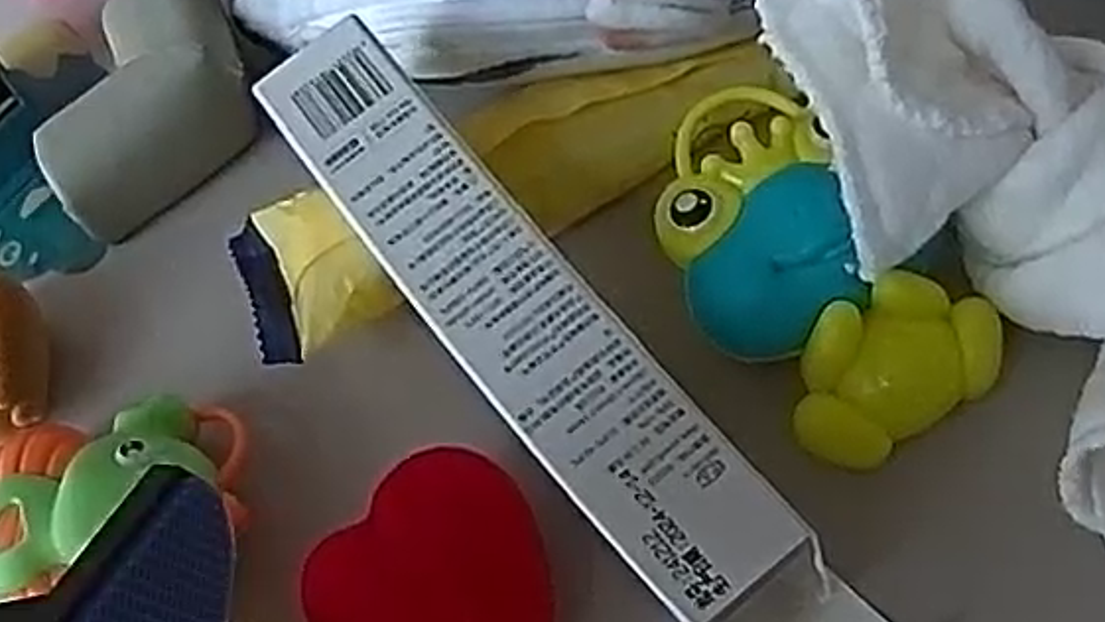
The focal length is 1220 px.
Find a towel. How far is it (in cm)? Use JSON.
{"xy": [1098, 184], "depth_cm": 21.1}
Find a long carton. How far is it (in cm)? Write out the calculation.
Pixel: (526, 321)
Edges: (515, 437), (635, 332)
Size in pixels = sqrt((635 - 515)^2 + (437 - 332)^2) = 159 px
Physical size ≈ 2.8 cm
Distance = focal length * physical size / size in pixels = 1220 * 2.8 / 159 = 21.5 cm
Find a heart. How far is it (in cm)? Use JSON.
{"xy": [426, 567], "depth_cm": 20.5}
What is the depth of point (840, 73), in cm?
20.3
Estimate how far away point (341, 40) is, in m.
0.24
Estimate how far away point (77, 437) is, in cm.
23.3
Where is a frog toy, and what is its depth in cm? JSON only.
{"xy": [782, 262], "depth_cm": 22.9}
